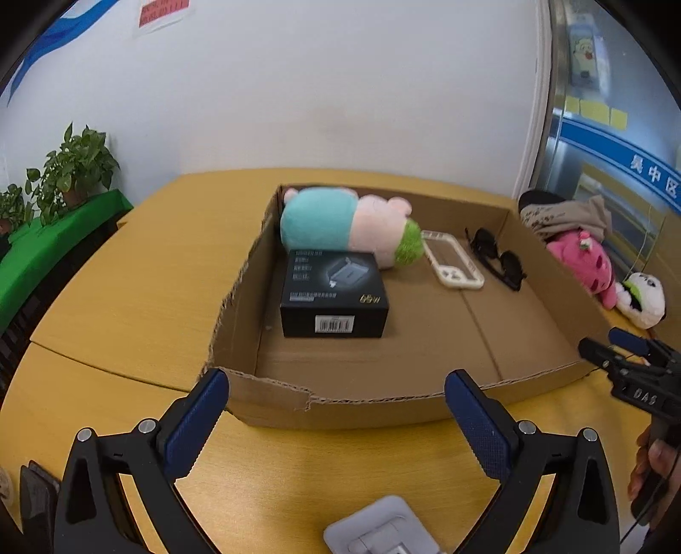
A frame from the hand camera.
Quick check: width of the black charger box at pixel (334, 293)?
A: 97 millimeters
B: 186 millimeters
A
What's the distance between the plush toy at pixel (320, 218) and the cardboard tray at pixel (514, 341)?
A: 85 millimeters
B: 517 millimeters
C: 283 millimeters
D: 155 millimeters
C
How far does the cardboard tray at pixel (514, 341) lie from the point of view of this shot?
A: 270 millimeters
B: 509 millimeters
A
